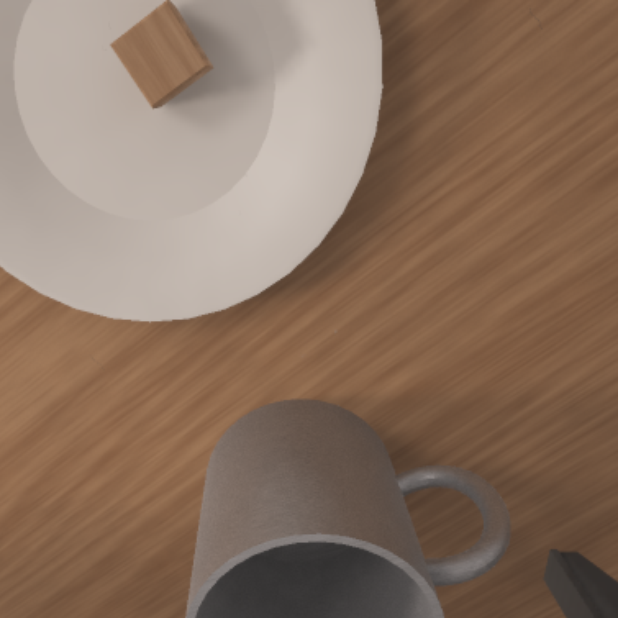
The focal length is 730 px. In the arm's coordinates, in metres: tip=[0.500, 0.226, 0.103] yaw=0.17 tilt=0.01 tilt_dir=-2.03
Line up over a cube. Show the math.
Cube: at (161, 54)
Spot straight below the gripper: (254, 266)
Error right in the image ≈ -0.034 m
Error up in the image ≈ 0.077 m
Image right, in the arm's axes = (cos(yaw), sin(yaw)) = (cos(0.17), sin(0.17)) = (0.986, 0.169)
Image up, in the arm's axes = (-sin(yaw), cos(yaw)) = (-0.169, 0.986)
Move = error right × image right + error up × image up = -0.034 × (0.986, 0.169) + 0.077 × (-0.169, 0.986) = (-0.047, 0.070) m
Goal = tip + move = (0.500, 0.226) + (-0.047, 0.070) = (0.453, 0.296) m
Length of the move = √((-0.047)² + 0.070²) = 0.084 m
Lined up before the move (within 0.02 m)? 0.084 ≥ 0.02, so no
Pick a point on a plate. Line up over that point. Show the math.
Plate: at (128, 169)
Spot straight below the gripper: (254, 266)
Error right in the image ≈ -0.053 m
Error up in the image ≈ 0.035 m
Image right, in the arm's axes = (cos(yaw), sin(yaw)) = (cos(0.17), sin(0.17)) = (0.986, 0.169)
Image up, in the arm's axes = (-sin(yaw), cos(yaw)) = (-0.169, 0.986)
Move = error right × image right + error up × image up = -0.053 × (0.986, 0.169) + 0.035 × (-0.169, 0.986) = (-0.058, 0.026) m
Goal = tip + move = (0.500, 0.226) + (-0.058, 0.026) = (0.442, 0.252) m
Length of the move = √((-0.058)² + 0.026²) = 0.064 m
Lined up before the move (within 0.02 m)? 0.064 ≥ 0.02, so no
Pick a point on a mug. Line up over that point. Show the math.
Mug: at (318, 602)
Spot straight below the gripper: (254, 266)
Error right in the image ≈ 0.035 m
Error up in the image ≈ -0.154 m
Image right, in the arm's axes = (cos(yaw), sin(yaw)) = (cos(0.17), sin(0.17)) = (0.986, 0.169)
Image up, in the arm's axes = (-sin(yaw), cos(yaw)) = (-0.169, 0.986)
Move = error right × image right + error up × image up = 0.035 × (0.986, 0.169) + (-0.154) × (-0.169, 0.986) = (0.061, -0.146) m
Goal = tip + move = (0.500, 0.226) + (0.061, -0.146) = (0.561, 0.080) m
Length of the move = √(0.061² + (-0.146)²) = 0.158 m
Lined up before the move (within 0.02 m)? 0.158 ≥ 0.02, so no
